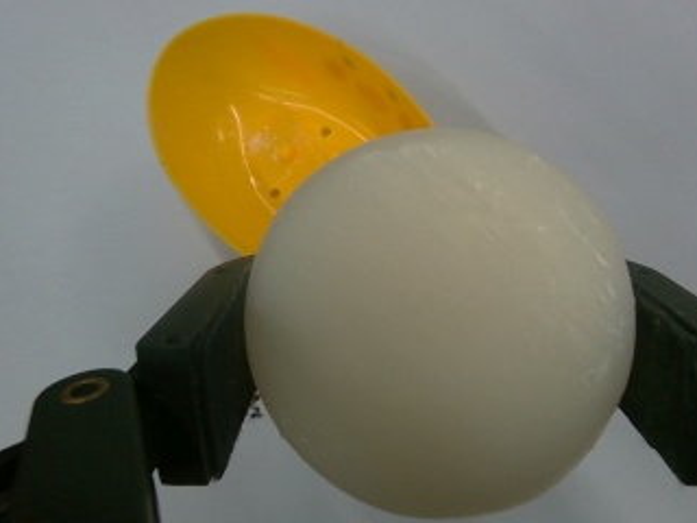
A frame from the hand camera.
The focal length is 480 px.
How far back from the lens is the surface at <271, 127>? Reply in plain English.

The surface at <271, 127> lies at roughly 19.1 cm from the camera.

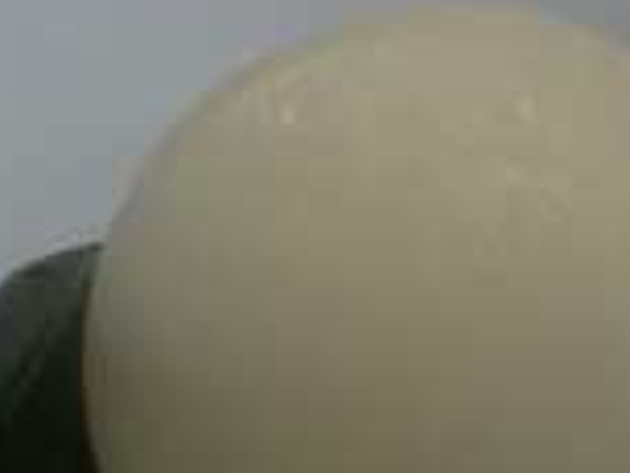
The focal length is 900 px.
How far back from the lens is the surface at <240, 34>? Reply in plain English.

The surface at <240, 34> lies at roughly 12.8 cm from the camera.

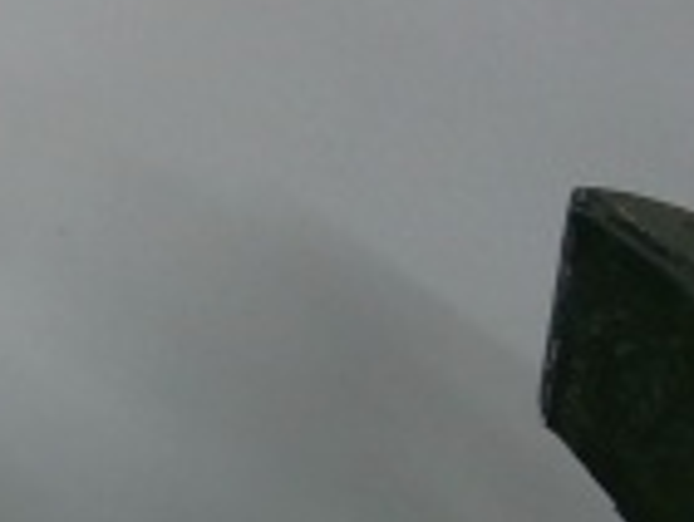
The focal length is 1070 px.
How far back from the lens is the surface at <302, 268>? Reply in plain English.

The surface at <302, 268> lies at roughly 13.3 cm from the camera.

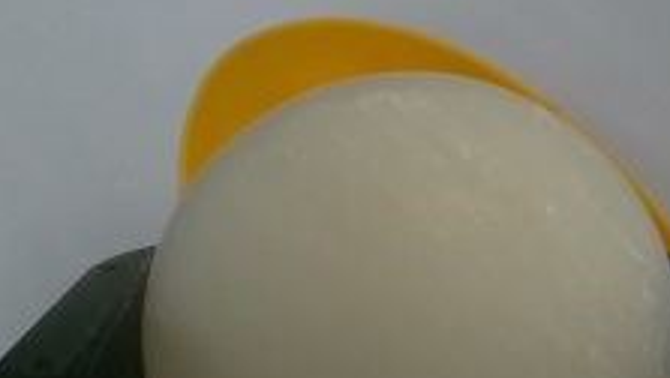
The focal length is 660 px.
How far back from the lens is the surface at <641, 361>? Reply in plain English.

The surface at <641, 361> lies at roughly 7.4 cm from the camera.

